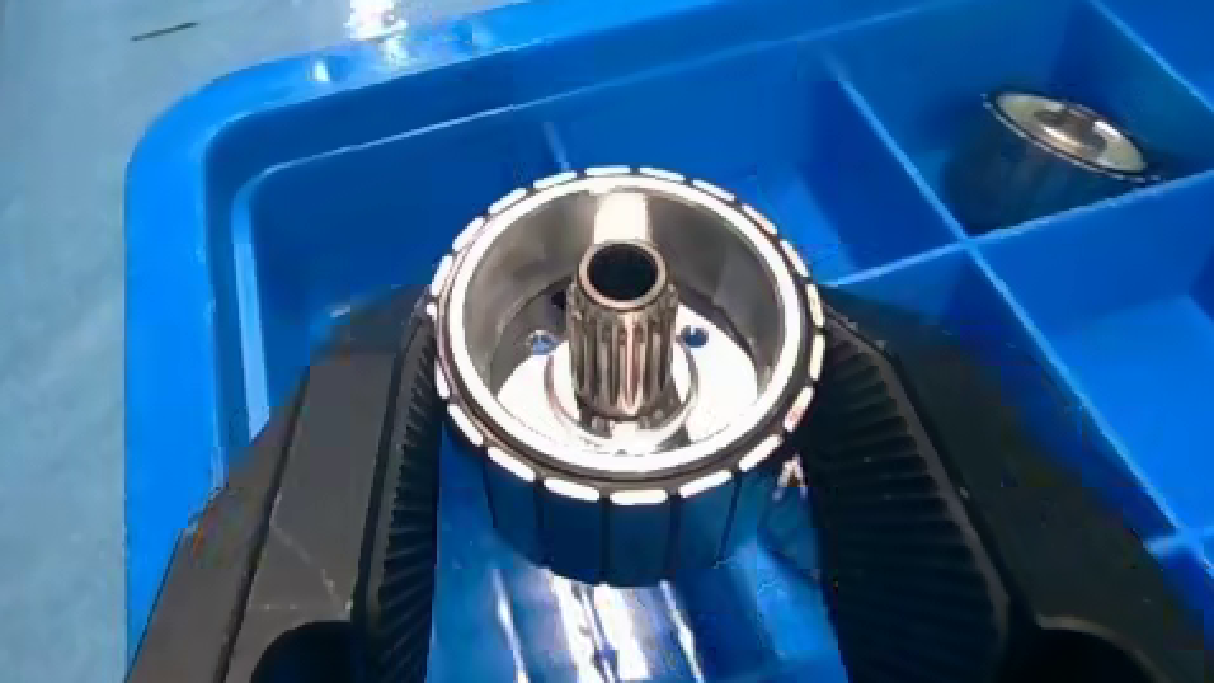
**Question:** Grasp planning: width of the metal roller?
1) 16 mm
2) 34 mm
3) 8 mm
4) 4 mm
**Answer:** 2)

